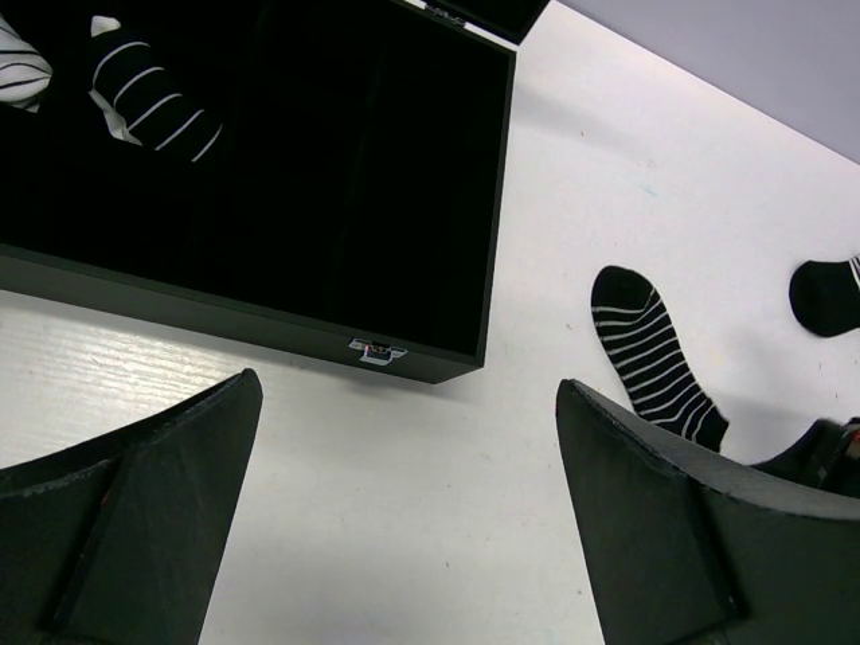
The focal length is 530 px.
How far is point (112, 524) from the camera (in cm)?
8.1
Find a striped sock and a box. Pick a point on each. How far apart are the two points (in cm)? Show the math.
Striped sock: pixel (148, 113), depth ≈ 29.9 cm
Box: pixel (336, 238), depth ≈ 35.6 cm
Difference in the image plane ≈ 11.7 cm
Depth difference = 35.6 - 29.9 = 5.7 cm
Straight-line distance = sqrt(difference in the image plane^2 + depth difference^2) = sqrt(11.7^2 + 5.7^2) = 13.0 cm
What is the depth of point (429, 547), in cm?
35.0
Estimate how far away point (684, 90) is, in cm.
56.9
